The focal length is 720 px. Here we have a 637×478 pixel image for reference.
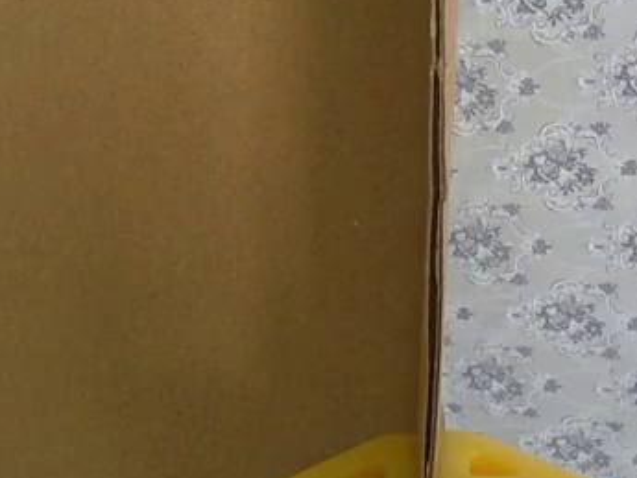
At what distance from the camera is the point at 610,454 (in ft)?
1.77

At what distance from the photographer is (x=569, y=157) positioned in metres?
0.47

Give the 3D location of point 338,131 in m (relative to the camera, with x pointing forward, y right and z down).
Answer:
(0.124, 0.004, -0.018)

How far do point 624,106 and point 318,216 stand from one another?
0.38m

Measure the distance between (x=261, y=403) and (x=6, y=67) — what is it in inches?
3.07

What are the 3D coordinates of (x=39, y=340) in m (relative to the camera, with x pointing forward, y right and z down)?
(0.140, -0.050, 0.018)

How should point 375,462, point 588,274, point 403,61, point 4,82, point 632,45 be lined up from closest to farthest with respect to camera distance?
point 375,462 < point 403,61 < point 4,82 < point 632,45 < point 588,274

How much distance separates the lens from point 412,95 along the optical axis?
0.12 m

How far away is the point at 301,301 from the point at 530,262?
419mm

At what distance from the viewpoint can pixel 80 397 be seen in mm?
139

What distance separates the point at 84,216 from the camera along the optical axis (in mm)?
137

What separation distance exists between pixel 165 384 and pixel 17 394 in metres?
0.03

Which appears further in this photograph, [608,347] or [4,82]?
[608,347]

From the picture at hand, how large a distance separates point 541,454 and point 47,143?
0.53 m

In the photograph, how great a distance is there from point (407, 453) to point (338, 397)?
4.0 cm

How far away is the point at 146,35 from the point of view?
0.13 m

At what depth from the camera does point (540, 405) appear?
55.4 cm

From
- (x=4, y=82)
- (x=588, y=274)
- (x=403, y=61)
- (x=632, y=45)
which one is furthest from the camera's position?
(x=588, y=274)

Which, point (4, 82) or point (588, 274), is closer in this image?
point (4, 82)

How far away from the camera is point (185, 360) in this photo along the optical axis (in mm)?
132

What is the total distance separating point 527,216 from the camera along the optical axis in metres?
0.50

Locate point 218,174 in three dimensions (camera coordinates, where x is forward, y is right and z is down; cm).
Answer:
(13.0, -1.7, -1.1)
